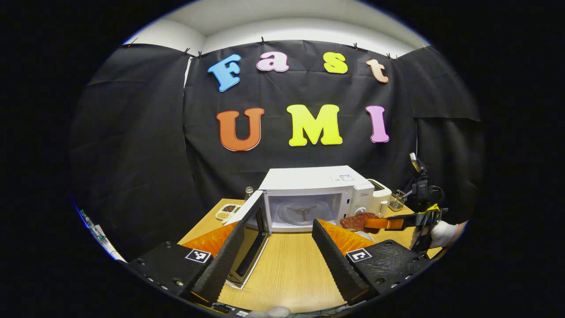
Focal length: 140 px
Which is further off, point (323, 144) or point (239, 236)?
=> It's point (323, 144).
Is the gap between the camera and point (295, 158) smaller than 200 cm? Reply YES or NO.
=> YES.
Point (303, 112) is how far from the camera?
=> About 79 cm.
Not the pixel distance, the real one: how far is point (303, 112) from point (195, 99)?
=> About 72 cm, straight-line.
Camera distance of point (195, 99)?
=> The camera is 73 cm from point (195, 99).
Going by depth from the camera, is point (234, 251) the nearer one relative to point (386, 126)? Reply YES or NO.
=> YES.
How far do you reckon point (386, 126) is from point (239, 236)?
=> I get 104 cm.
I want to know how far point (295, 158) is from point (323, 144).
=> Straight line: 20 cm.
